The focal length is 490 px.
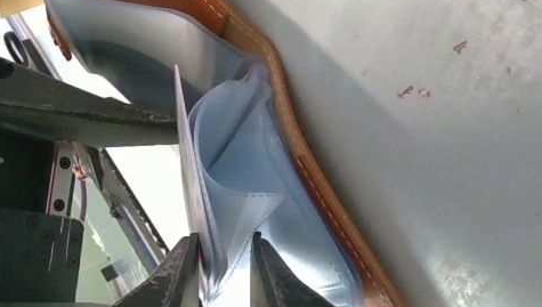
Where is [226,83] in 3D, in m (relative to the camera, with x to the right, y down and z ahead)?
(-0.012, -0.019, 0.136)

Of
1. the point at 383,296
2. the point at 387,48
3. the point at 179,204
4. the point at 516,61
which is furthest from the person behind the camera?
the point at 179,204

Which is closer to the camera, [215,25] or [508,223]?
[508,223]

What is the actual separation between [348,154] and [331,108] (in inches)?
0.48

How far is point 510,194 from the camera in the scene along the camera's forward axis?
0.09 meters

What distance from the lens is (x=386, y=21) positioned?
0.320 ft

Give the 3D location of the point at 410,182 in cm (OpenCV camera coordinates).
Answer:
(3.0, 0.6, 11.0)

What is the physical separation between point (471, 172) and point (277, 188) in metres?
0.06

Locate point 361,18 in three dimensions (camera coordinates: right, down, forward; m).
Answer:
(0.018, -0.027, 0.103)

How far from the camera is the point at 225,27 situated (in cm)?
14.0

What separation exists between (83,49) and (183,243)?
0.08 m

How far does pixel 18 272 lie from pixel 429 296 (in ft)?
0.52

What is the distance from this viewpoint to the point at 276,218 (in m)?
0.14

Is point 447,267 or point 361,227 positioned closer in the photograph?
point 447,267

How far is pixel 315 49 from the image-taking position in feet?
0.39

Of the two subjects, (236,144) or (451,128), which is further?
(236,144)

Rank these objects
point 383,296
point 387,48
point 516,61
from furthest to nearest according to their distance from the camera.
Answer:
point 383,296 → point 387,48 → point 516,61

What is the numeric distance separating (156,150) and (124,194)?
0.17 metres

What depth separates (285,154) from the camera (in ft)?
0.44

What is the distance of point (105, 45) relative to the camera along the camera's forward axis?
16.1cm

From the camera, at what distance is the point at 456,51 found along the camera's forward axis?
0.09 meters

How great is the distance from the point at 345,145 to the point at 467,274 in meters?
0.04

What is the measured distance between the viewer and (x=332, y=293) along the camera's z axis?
142 millimetres
